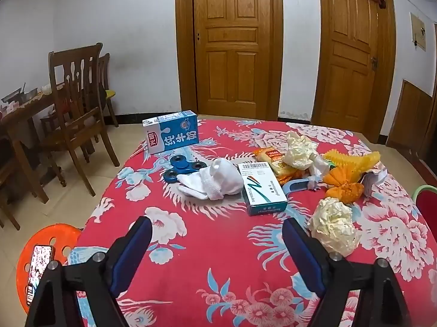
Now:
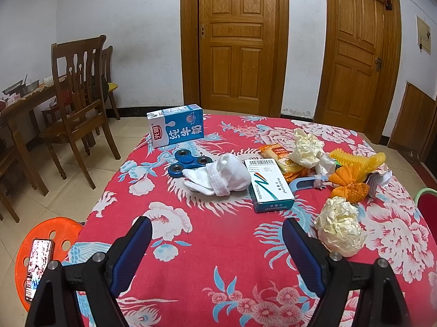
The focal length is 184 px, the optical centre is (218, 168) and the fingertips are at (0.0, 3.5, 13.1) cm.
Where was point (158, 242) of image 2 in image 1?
[154, 246]
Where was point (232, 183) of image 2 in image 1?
[224, 187]
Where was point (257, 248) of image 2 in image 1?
[250, 250]
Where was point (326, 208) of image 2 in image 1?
[319, 209]
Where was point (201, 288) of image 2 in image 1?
[195, 290]
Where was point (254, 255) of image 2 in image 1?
[247, 257]
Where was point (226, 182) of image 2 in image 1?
[219, 186]
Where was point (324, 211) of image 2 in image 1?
[317, 212]
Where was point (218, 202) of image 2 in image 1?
[212, 206]
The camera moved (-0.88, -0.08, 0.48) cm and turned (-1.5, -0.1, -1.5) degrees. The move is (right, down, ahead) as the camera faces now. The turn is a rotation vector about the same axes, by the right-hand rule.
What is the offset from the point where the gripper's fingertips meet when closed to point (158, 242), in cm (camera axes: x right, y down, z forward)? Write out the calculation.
Same point in image 1: (154, 246)
Lens distortion: too large to triangulate
Depth ≈ 18.6 cm
Right of the camera ≈ -6.7 cm
Down from the camera ≈ 8.3 cm
Offset = (right, down, depth) - fingertips = (-6.7, 8.3, 18.6) - (0.0, 3.5, 13.1) = (-6.7, 4.8, 5.5) cm
Would the fingertips close on that exact spot? no
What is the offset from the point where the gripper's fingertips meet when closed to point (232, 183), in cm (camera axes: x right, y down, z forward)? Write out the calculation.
Same point in image 1: (224, 187)
Lens distortion: small
Without the rotation = (224, 187) rotated by (1.5, 0.1, 1.5) degrees = (224, 182)
Disparity in x = 224 - 232 = -8 px, too small to triangulate
Depth ≈ 22.7 cm
Right of the camera = (x - centre x) · depth / focal length = (232 - 218) · 22.7 / 184 = 1.7 cm
Down from the camera = (y - centre y) · depth / focal length = (183 - 168) · 22.7 / 184 = 1.9 cm
Offset = (right, down, depth) - fingertips = (1.7, 1.9, 22.7) - (0.0, 3.5, 13.1) = (1.7, -1.6, 9.6) cm
Would the fingertips close on that exact spot? no
